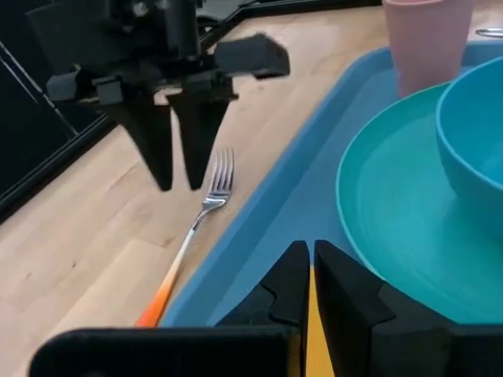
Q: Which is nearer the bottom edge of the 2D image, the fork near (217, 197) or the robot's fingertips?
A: The robot's fingertips
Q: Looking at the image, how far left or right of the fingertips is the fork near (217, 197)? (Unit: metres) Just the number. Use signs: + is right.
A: -0.070
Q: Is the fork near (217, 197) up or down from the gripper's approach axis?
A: down
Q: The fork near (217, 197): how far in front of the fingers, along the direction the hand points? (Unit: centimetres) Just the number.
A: 22.5
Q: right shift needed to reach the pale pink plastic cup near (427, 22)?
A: Yes
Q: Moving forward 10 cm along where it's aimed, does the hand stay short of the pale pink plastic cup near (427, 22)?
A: Yes
